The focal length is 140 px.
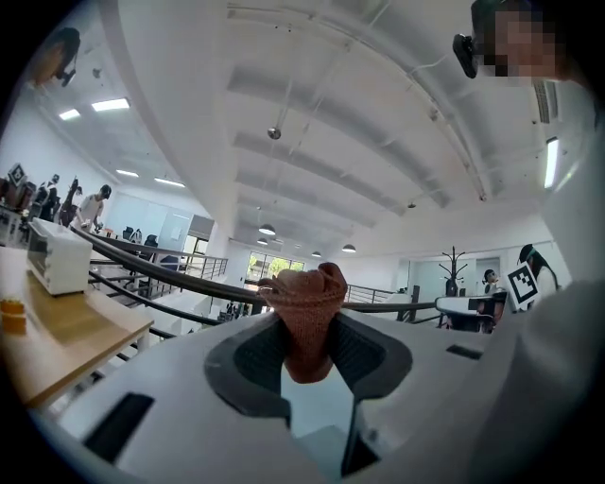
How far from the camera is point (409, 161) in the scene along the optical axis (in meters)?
2.559

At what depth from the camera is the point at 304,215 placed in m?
5.846

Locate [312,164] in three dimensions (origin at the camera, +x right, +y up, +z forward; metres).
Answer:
(0.196, 1.997, 3.468)

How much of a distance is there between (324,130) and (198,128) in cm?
223.0

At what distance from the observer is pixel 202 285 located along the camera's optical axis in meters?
0.679

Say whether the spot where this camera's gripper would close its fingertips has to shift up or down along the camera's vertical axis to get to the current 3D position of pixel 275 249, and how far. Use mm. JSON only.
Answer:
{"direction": "down", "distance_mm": 429}

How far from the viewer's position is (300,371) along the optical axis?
8.9cm

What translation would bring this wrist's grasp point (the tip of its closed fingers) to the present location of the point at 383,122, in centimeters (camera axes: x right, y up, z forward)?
(139.1, 216.2, 181.1)

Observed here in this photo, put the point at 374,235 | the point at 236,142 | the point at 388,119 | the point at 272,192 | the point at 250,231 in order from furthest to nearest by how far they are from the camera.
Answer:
1. the point at 250,231
2. the point at 374,235
3. the point at 272,192
4. the point at 236,142
5. the point at 388,119

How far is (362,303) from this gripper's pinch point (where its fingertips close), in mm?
1158

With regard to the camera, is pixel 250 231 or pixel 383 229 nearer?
pixel 383 229

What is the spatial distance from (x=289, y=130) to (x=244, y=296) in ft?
10.358

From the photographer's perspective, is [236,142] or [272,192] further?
[272,192]

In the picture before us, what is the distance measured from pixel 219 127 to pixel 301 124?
1.572 m

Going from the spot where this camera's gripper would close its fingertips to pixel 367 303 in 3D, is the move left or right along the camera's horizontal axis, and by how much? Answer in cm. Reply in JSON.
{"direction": "right", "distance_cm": 51.6}

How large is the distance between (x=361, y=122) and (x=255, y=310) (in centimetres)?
316.0

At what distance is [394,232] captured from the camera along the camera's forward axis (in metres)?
4.905

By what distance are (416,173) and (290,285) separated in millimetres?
4233

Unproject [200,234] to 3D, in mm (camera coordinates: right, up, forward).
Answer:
(-3848, 194, 4594)

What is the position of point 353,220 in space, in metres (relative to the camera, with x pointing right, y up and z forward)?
(1.872, 0.758, 5.356)

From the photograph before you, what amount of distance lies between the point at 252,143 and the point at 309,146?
140.8cm

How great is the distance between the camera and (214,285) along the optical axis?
27.90 inches

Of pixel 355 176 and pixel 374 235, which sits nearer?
pixel 355 176

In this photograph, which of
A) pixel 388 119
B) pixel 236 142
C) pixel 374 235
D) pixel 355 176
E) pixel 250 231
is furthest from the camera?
pixel 250 231

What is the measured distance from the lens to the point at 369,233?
5848 millimetres

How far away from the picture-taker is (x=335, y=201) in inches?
193.23

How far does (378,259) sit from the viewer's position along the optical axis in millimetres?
5458
